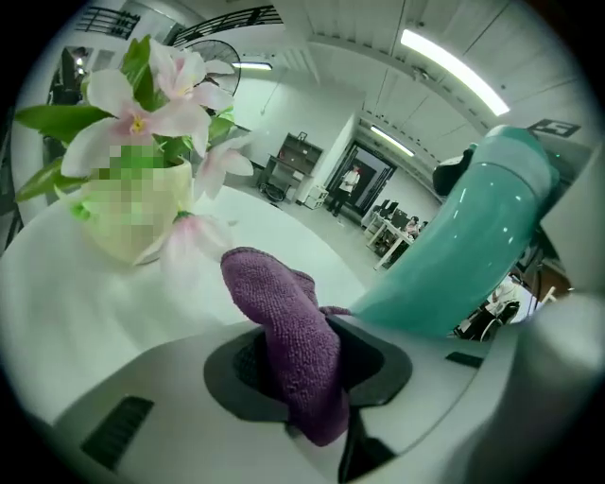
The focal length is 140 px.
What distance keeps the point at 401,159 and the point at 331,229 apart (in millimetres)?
3635

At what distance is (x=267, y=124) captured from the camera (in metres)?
2.712

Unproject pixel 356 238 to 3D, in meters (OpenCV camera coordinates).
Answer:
(1.263, -0.123, 3.385)

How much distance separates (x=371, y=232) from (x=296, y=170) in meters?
2.828

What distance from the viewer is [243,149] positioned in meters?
3.053

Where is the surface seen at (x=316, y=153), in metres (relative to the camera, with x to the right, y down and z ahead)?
(0.232, -1.917, 2.739)

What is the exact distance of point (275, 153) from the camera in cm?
294.0

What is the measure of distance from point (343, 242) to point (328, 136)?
2.280 m

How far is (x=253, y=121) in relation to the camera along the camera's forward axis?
107.40 inches

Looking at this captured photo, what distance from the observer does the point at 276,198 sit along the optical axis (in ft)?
8.833

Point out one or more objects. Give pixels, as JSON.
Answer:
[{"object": "cloth", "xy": [293, 339]}]

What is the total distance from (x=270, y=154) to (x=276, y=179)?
55.5 cm

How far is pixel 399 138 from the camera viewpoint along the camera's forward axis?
9.059 feet

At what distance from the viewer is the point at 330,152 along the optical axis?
2.828 meters

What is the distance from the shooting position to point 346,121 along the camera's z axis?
95.23 inches
